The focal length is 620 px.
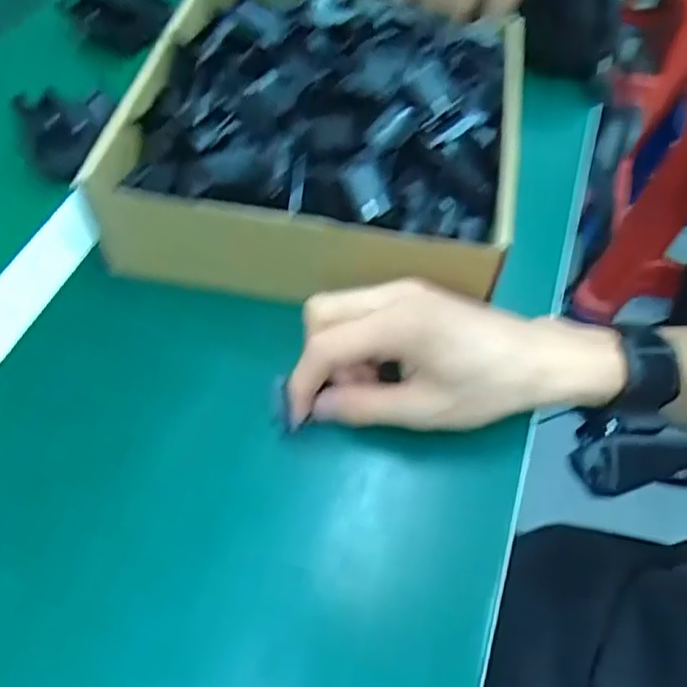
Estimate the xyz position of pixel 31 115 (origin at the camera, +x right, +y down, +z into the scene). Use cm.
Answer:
(-22.8, -16.7, 44.7)

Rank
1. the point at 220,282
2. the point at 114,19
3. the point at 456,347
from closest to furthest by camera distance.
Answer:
the point at 456,347, the point at 220,282, the point at 114,19

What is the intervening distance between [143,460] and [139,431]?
0.021 metres

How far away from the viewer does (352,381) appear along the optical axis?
331 millimetres

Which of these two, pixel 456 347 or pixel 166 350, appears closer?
pixel 456 347

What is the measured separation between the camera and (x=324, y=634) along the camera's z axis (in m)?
0.414

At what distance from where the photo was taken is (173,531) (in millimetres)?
425

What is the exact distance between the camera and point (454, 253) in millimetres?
319

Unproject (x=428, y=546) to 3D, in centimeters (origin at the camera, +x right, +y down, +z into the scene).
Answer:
(5.7, 13.6, 41.5)

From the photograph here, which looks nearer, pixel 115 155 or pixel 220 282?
pixel 115 155

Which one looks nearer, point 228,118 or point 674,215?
point 228,118

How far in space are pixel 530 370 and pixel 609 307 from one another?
97.0 centimetres

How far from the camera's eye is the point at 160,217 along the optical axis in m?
0.343

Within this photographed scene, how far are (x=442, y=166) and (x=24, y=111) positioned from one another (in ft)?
1.027

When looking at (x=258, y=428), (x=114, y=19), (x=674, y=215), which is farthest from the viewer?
(x=674, y=215)

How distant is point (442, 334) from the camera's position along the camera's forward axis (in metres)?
0.299

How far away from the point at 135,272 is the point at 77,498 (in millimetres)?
161

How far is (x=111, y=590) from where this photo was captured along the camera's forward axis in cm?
41.0

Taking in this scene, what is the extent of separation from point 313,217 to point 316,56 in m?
0.118

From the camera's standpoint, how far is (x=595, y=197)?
0.609 metres

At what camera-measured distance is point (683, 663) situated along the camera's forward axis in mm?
281

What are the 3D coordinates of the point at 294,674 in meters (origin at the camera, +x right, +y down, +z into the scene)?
(-0.032, 0.215, 0.404)

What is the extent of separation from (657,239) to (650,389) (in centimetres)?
83.3
